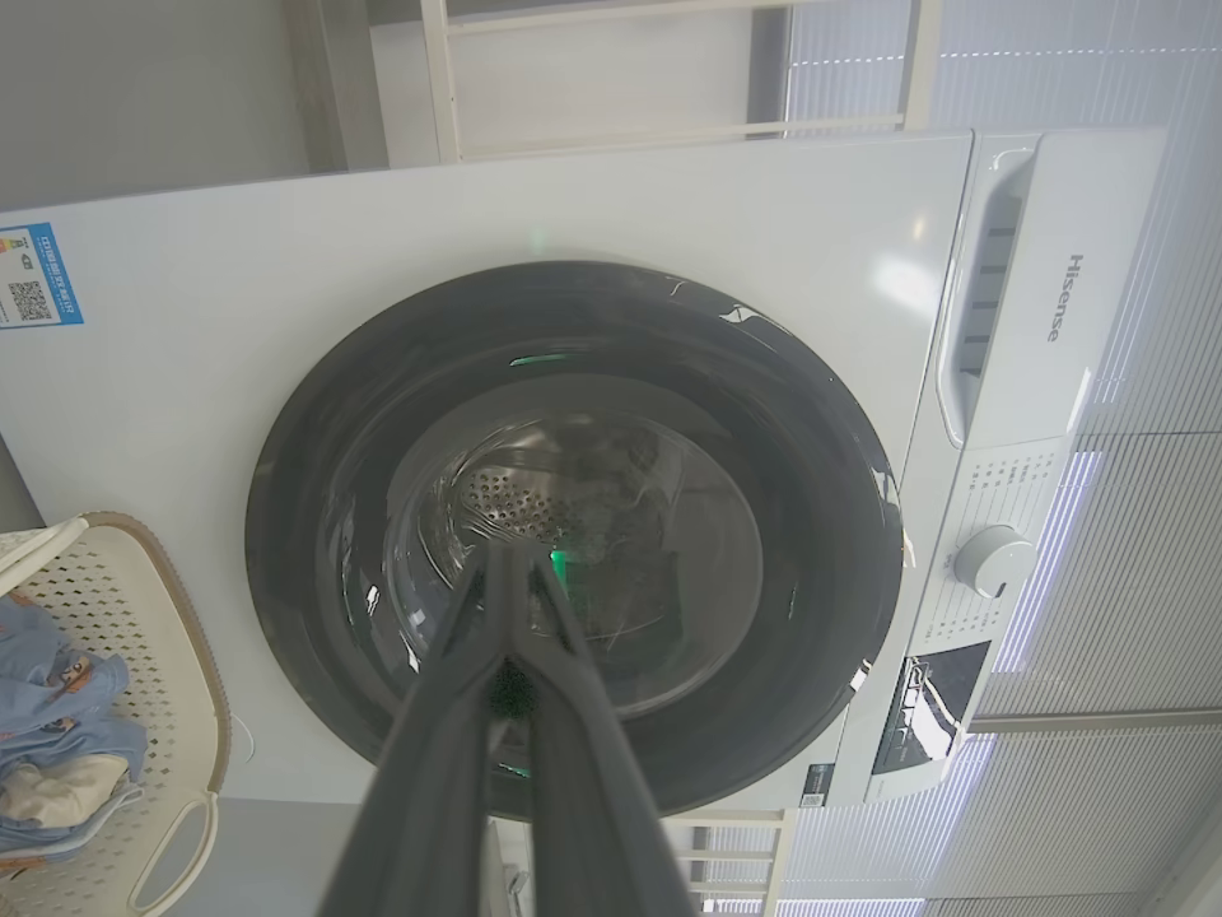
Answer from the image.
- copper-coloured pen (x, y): Not found.
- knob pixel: 994,561
